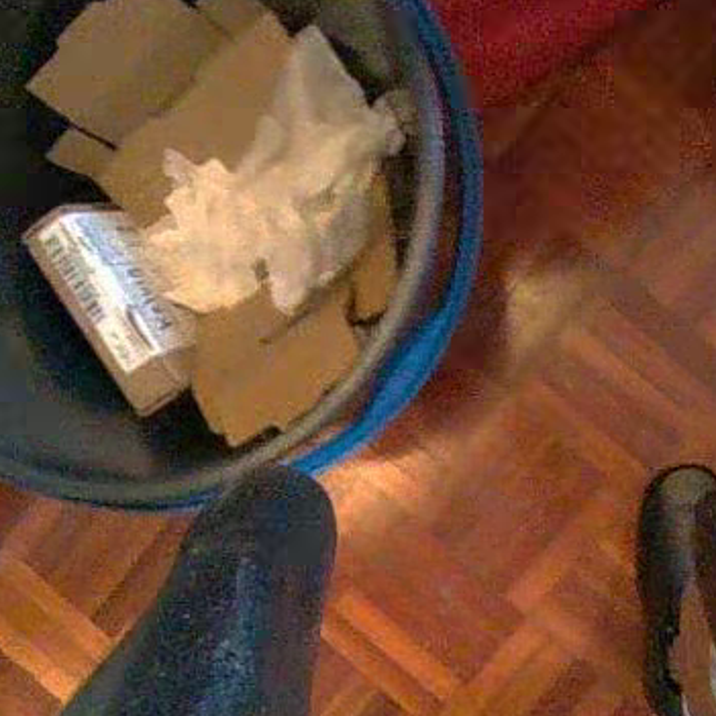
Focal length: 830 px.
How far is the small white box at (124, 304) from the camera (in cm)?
44.9
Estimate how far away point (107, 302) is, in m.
0.46
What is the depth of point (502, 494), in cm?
64.6
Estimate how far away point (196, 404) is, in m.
0.47
